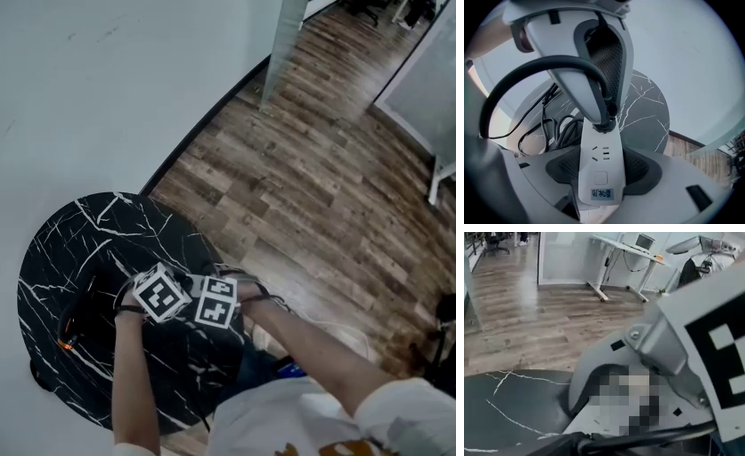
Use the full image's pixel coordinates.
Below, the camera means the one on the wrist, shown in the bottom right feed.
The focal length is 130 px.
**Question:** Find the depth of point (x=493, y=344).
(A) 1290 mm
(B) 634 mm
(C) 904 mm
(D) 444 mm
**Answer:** C

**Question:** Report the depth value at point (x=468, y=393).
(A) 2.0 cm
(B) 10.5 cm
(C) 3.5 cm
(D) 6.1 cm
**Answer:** B

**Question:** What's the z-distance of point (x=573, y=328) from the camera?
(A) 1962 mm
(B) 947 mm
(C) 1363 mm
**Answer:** C

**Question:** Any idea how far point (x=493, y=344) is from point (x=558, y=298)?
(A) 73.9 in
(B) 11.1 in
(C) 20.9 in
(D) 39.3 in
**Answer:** D

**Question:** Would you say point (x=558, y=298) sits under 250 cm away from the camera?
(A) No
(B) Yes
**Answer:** B

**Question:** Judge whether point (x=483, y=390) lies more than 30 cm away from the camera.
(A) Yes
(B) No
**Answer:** B

